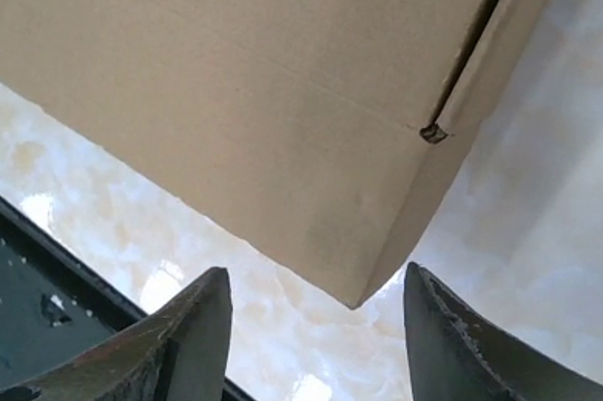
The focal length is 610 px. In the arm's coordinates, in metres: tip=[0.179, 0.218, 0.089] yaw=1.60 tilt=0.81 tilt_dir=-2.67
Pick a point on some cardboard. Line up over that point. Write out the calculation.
Cardboard: pixel (282, 13)
Going straight down, the gripper lands at: (355, 254)
Error right in the image ~ -0.018 m
Error up in the image ~ 0.067 m
Image right, in the arm's axes = (cos(yaw), sin(yaw)) = (cos(1.60), sin(1.60)) = (-0.029, 1.000)
Image up, in the arm's axes = (-sin(yaw), cos(yaw)) = (-1.000, -0.029)
Move = error right * image right + error up * image up = -0.018 * (-0.029, 1.000) + 0.067 * (-1.000, -0.029) = (-0.066, -0.020) m
Goal = tip + move = (0.179, 0.218) + (-0.066, -0.020) = (0.113, 0.198) m
Distance to move = sqrt((-0.066)**2 + (-0.020)**2) = 0.069 m
Already lined up (within 0.02 m)? 0.069 >= 0.02, so no
